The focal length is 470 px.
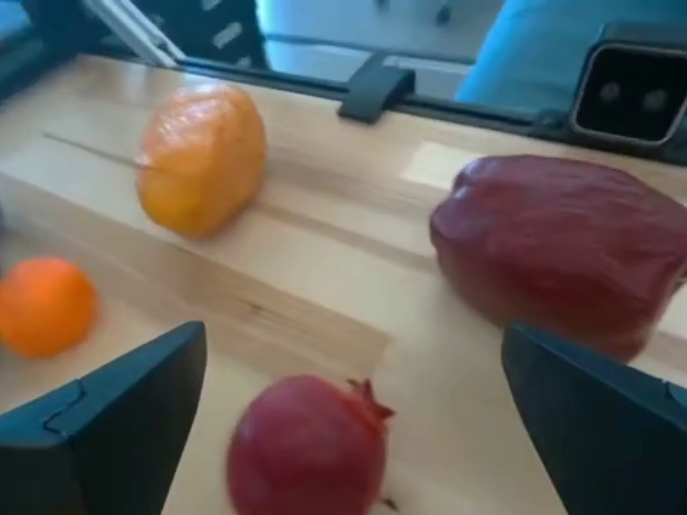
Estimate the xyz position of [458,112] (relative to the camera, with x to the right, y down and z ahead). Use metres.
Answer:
(0.067, -0.084, 0.273)

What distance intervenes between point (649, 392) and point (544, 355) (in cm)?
2.0

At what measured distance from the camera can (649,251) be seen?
133 millimetres

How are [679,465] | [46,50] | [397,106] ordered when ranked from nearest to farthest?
1. [679,465]
2. [397,106]
3. [46,50]

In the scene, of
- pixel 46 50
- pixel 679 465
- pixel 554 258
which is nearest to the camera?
pixel 679 465

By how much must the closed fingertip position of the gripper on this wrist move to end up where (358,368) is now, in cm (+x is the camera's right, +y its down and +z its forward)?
(0.1, 2.2, 6.8)

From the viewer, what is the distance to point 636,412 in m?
0.070

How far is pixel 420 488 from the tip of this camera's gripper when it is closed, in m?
0.069

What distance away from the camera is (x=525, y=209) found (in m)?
0.152

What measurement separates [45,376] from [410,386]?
153mm

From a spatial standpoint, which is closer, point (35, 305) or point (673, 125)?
point (35, 305)

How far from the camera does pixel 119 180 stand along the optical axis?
0.902 feet

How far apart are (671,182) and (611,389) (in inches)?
7.47

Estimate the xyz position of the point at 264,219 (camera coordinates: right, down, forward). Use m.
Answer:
(-0.041, -0.019, 0.237)

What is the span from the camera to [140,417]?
0.236 ft

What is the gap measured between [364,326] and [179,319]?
0.082m

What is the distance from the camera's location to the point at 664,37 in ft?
0.645

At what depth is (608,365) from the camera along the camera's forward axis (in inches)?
3.30

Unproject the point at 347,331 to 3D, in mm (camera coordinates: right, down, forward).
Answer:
(1, 30, 189)

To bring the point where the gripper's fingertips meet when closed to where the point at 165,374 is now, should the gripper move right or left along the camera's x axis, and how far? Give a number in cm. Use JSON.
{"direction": "left", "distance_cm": 3.6}

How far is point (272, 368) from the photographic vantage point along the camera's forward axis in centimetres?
18.2

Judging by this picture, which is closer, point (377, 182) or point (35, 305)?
point (35, 305)

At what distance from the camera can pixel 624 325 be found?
0.135 meters

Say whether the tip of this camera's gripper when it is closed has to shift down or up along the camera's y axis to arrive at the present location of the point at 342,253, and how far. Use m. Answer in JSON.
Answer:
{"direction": "up", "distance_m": 0.022}

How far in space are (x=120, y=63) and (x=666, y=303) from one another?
414 millimetres

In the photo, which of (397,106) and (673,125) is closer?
(673,125)

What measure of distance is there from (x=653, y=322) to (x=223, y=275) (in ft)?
0.546
